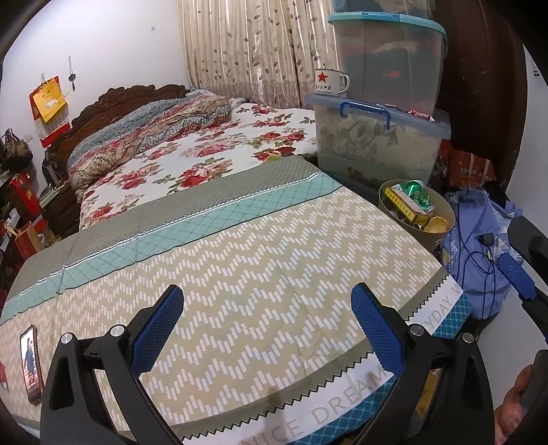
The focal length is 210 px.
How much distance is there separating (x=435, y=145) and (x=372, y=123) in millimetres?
190

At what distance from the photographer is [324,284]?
0.272m

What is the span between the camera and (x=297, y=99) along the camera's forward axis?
128.3 cm

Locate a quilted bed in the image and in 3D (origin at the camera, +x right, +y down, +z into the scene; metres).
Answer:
(205, 212), at (-0.132, -0.037, 0.427)

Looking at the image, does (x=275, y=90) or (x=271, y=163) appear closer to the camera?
(x=271, y=163)

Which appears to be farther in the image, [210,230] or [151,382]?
[210,230]

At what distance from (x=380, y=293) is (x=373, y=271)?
0.038 m

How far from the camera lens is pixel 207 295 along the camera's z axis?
0.270 metres

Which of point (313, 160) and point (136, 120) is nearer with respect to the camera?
point (313, 160)

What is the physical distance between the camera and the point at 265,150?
2.711 ft

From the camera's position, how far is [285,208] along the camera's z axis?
0.416 metres

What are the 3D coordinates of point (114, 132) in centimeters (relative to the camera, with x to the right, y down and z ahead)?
(-135.4, -85.3, 132.6)

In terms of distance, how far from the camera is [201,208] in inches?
17.43

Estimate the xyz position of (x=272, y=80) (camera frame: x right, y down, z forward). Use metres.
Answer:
(0.028, -1.124, 1.295)

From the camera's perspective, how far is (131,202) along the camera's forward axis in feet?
2.138

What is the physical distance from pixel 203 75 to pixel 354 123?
1.986 metres

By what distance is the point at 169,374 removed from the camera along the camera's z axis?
0.183 m

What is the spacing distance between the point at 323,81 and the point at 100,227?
76.4 centimetres
